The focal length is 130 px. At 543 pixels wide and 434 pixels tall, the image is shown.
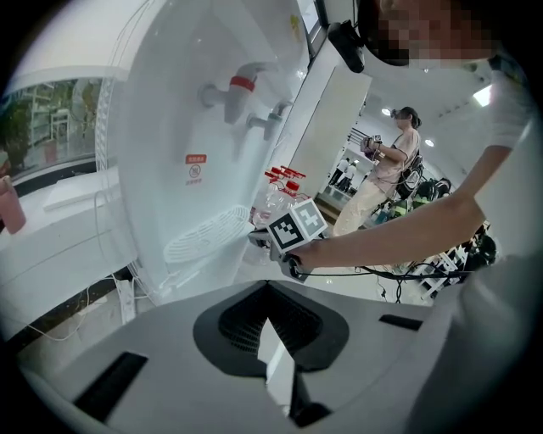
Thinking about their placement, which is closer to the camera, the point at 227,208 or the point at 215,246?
the point at 215,246

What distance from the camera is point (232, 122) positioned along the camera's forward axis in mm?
112

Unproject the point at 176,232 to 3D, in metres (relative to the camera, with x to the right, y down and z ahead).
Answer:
(-0.139, 0.024, 0.167)

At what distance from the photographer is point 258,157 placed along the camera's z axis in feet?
0.90

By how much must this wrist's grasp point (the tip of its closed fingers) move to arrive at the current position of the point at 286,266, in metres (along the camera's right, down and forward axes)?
(0.029, 0.051, 0.147)

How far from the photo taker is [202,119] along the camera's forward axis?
0.383 ft

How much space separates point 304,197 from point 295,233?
0.47 meters

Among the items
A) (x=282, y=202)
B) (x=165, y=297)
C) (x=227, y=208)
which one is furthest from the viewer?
(x=282, y=202)

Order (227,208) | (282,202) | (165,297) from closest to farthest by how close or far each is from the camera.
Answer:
(165,297), (227,208), (282,202)

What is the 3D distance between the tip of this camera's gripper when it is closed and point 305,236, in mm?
98

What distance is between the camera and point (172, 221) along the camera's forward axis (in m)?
0.15

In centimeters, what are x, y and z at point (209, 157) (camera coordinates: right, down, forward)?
(-8.5, -8.5, 16.4)

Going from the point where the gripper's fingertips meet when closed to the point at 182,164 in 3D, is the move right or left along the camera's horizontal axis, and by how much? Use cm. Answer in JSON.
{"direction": "left", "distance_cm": 11.1}

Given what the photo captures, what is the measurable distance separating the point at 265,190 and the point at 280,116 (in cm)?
45.6

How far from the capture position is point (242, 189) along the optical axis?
1.007 ft

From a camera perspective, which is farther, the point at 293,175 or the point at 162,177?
the point at 293,175

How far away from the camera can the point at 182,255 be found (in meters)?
0.16

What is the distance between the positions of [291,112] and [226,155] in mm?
1447

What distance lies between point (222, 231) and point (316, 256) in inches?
7.10

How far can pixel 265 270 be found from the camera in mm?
740

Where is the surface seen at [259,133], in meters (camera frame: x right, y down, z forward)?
(-0.020, -0.176, 0.242)

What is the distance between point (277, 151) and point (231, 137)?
1315 mm

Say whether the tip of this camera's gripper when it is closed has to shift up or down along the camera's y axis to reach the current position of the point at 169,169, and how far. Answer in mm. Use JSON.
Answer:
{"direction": "up", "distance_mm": 106}

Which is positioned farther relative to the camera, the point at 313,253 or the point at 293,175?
the point at 293,175

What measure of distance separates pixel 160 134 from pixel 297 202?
583 mm

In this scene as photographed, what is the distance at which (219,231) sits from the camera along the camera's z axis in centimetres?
23.1

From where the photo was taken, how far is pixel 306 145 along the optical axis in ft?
3.97
